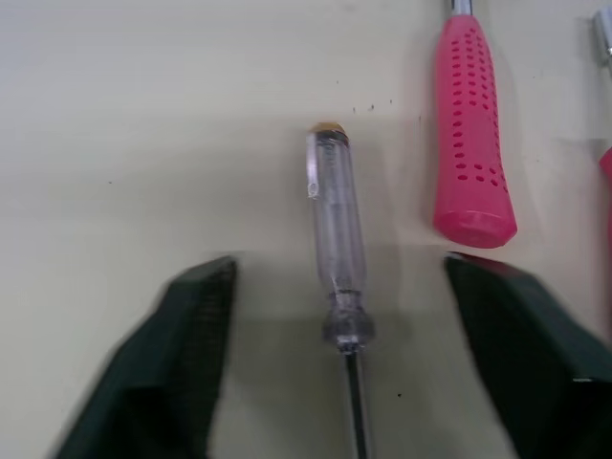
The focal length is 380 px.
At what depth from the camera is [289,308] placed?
0.098 m

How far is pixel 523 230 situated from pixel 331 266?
0.058 metres

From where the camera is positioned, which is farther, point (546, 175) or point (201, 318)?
point (546, 175)

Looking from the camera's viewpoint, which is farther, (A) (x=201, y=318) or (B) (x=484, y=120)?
(B) (x=484, y=120)

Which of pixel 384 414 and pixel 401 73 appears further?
pixel 401 73

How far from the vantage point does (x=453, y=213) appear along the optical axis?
4.03 inches

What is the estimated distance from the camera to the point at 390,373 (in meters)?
0.091

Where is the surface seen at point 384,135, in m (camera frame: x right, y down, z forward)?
(0.025, -0.031, 0.122)

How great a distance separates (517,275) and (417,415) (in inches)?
1.53

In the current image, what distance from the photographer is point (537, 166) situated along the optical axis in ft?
0.391

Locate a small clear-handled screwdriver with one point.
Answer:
(337,240)

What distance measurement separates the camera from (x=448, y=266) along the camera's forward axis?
0.323ft

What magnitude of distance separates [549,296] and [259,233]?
0.231 feet

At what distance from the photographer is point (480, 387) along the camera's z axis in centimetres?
8.7

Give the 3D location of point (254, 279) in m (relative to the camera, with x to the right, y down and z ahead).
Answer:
(-0.014, 0.013, 0.101)

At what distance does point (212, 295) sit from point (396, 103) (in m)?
0.089

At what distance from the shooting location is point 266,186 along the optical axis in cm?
11.3

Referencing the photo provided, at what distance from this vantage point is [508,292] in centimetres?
7.1
